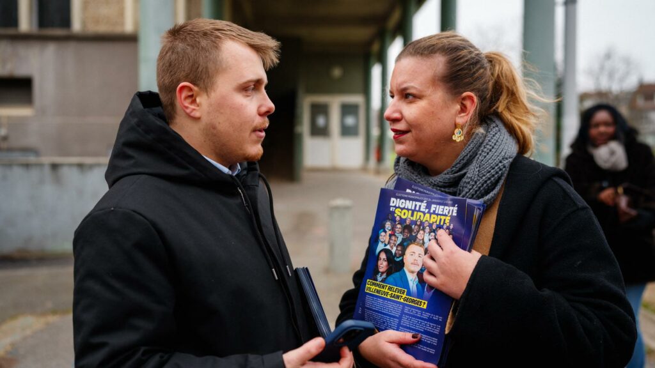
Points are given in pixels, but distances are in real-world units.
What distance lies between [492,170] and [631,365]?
7.64ft

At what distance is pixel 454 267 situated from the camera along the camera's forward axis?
1480mm

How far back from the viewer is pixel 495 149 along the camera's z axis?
1653mm

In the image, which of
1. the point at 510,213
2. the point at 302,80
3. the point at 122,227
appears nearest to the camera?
the point at 122,227

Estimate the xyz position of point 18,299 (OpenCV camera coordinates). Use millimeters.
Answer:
(-3177, 1192, 5262)

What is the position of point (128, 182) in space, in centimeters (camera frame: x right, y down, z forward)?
(-56, 0, 144)

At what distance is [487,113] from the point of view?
1.79m

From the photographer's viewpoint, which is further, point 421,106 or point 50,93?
point 50,93

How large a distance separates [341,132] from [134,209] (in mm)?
22451

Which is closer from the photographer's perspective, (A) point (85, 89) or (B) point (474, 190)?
(B) point (474, 190)

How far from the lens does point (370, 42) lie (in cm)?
2183

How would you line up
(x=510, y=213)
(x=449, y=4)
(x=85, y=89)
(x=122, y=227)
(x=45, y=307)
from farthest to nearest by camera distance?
(x=85, y=89)
(x=449, y=4)
(x=45, y=307)
(x=510, y=213)
(x=122, y=227)

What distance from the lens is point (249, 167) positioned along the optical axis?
1.85 m

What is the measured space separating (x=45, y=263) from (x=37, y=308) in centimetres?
194

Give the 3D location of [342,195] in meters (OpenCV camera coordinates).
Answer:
(0.40, 0.30, 13.73)

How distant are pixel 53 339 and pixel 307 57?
20.5 meters

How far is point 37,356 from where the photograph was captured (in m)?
3.99

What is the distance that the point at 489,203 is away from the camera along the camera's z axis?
160 cm

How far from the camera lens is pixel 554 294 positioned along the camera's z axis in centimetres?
149

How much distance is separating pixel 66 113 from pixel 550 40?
7639 mm

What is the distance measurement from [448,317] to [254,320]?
57 centimetres

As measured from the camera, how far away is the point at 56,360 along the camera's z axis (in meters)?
3.94

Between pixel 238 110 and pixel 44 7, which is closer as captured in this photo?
pixel 238 110
